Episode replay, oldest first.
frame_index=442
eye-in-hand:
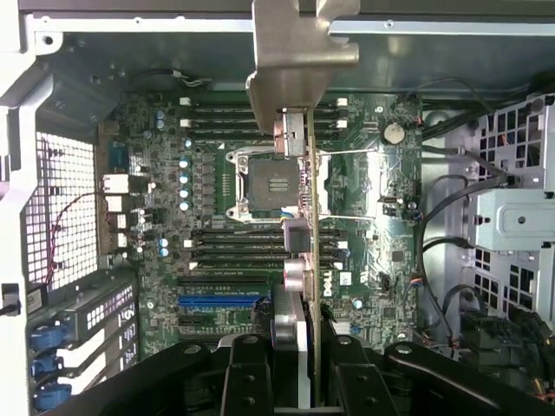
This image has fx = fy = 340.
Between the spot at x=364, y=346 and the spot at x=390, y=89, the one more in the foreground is the spot at x=364, y=346.
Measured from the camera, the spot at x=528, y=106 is 27.9cm away.
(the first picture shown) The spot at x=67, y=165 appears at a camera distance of 25.8cm.
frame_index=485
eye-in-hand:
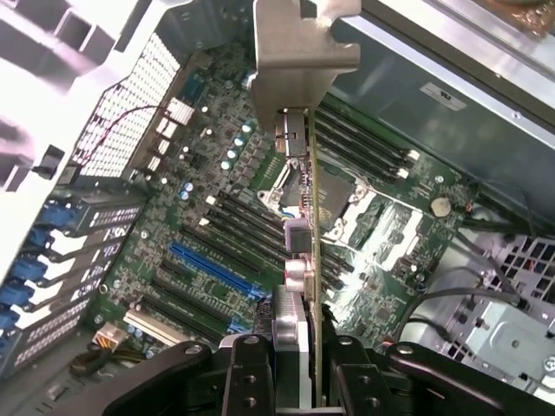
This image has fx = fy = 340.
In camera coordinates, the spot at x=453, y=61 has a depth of 18.7cm.
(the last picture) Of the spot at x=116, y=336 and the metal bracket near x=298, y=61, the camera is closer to the metal bracket near x=298, y=61.
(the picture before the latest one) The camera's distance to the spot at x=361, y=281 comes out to 34.4cm.
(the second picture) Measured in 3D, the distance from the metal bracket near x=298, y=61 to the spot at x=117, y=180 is 25.8cm.
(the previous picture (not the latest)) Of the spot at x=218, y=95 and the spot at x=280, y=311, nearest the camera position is the spot at x=280, y=311.
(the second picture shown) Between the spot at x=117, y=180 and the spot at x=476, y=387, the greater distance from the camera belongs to the spot at x=117, y=180.
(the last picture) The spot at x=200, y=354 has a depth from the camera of 9.8cm.
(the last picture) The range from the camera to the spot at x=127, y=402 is 7.6cm.
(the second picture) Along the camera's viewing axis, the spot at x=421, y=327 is 36.0cm out.
